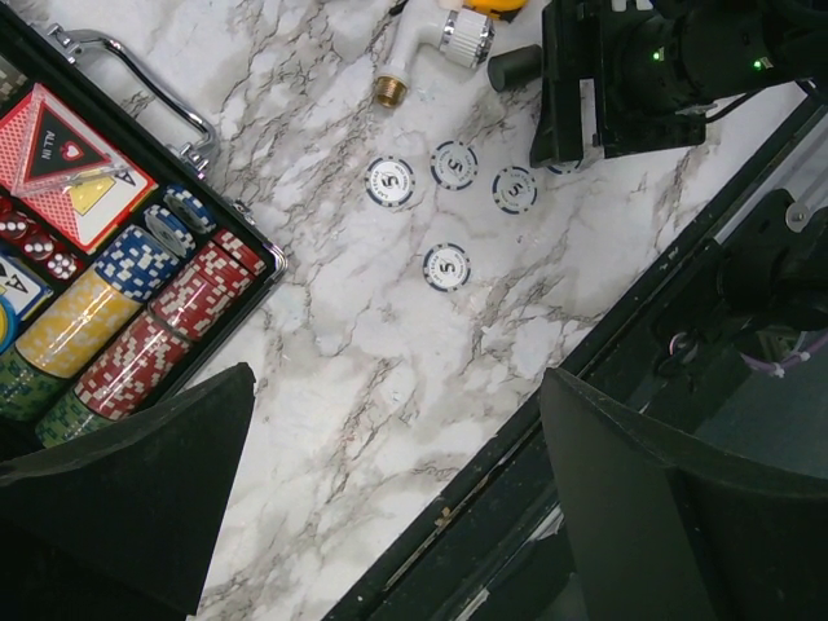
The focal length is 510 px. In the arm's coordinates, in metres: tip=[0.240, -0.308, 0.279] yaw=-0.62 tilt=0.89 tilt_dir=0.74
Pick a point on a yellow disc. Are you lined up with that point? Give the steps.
Yellow disc: pixel (70, 333)
Going straight down, the gripper lands at: (326, 337)
Offset right in the picture ≈ -0.164 m
Offset up in the picture ≈ 0.007 m
Picture right, in the arm's axes = (cos(yaw), sin(yaw)) = (cos(-0.62), sin(-0.62)) = (0.814, -0.581)
Picture up, in the arm's axes = (-sin(yaw), cos(yaw)) = (0.581, 0.814)
Move = offset right * picture right + offset up * picture up = -0.164 * (0.814, -0.581) + 0.007 * (0.581, 0.814) = (-0.129, 0.101) m
Goal = tip + move = (0.240, -0.308) + (-0.129, 0.101) = (0.111, -0.207) m
Distance to move = sqrt((-0.129)^2 + 0.101^2) = 0.164 m
Lined up (within 0.02 m)? 0.164 >= 0.02, so no
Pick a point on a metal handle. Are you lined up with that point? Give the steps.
Metal handle: pixel (73, 44)
Going straight down, the gripper lands at: (326, 337)
Offset right in the picture ≈ -0.164 m
Offset up in the picture ≈ 0.193 m
Picture right, in the arm's axes = (cos(yaw), sin(yaw)) = (cos(-0.62), sin(-0.62)) = (0.814, -0.581)
Picture up, in the arm's axes = (-sin(yaw), cos(yaw)) = (0.581, 0.814)
Move = offset right * picture right + offset up * picture up = -0.164 * (0.814, -0.581) + 0.193 * (0.581, 0.814) = (-0.021, 0.252) m
Goal = tip + move = (0.240, -0.308) + (-0.021, 0.252) = (0.219, -0.056) m
Distance to move = sqrt((-0.021)^2 + 0.252^2) = 0.253 m
Lined up (within 0.02 m)? 0.253 >= 0.02, so no
